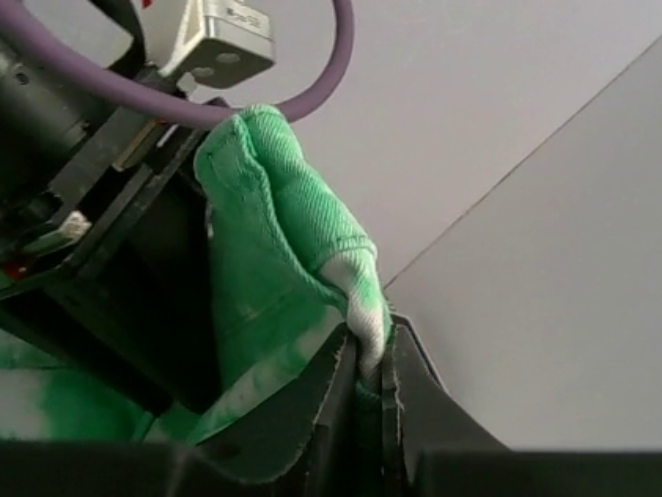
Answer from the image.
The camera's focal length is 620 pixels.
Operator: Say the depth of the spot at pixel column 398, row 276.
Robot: 66.6 centimetres.
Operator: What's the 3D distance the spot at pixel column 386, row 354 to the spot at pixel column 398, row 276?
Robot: 55.0 centimetres.
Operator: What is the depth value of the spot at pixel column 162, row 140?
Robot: 23.1 centimetres.
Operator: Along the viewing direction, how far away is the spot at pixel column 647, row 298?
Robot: 47.7 centimetres.
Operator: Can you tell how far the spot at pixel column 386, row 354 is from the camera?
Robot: 12.0 centimetres.
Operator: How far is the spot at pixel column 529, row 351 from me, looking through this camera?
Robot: 54.2 centimetres.
